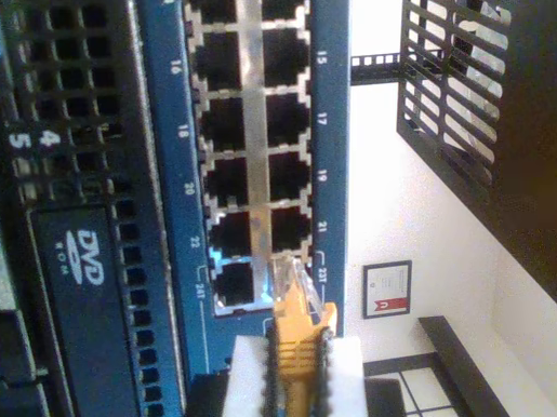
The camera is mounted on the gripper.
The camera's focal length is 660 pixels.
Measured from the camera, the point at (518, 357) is 4.42 m away.
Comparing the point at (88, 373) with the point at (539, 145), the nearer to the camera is the point at (88, 373).
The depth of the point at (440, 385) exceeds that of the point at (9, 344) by 4.12 m.
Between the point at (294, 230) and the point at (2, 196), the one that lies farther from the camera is the point at (294, 230).
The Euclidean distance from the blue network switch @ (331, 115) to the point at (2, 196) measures 0.07 m.
